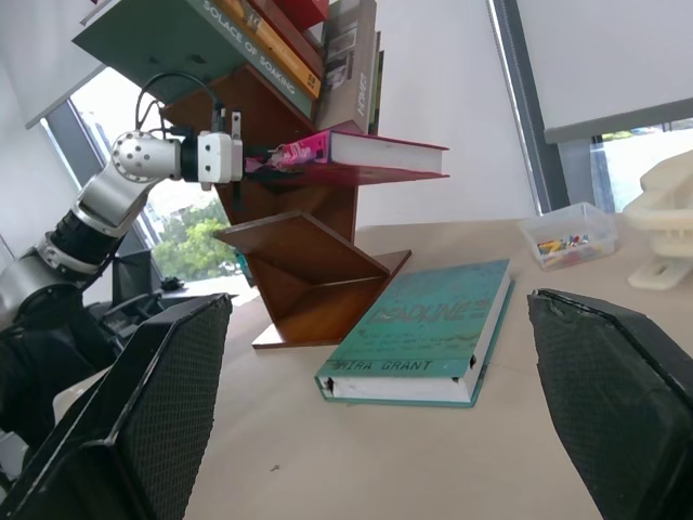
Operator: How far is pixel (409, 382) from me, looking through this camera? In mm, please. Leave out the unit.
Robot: 387
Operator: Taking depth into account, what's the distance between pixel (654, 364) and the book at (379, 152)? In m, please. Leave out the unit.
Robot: 0.399
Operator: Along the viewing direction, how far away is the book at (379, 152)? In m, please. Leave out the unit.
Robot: 0.442
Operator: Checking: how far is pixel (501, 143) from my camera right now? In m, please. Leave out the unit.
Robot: 0.890
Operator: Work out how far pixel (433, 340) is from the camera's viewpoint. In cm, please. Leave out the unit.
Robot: 42.3
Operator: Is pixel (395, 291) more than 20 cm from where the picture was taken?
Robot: yep
